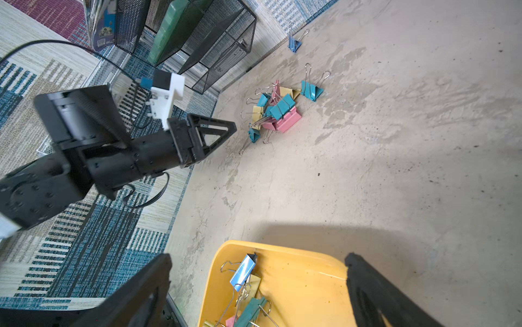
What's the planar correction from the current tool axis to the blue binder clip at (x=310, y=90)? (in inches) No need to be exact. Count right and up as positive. (+4, +2)
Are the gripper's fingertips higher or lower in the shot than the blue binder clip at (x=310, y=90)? lower
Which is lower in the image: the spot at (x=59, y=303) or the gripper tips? the spot at (x=59, y=303)
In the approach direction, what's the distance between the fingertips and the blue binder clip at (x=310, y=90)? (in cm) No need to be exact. 31
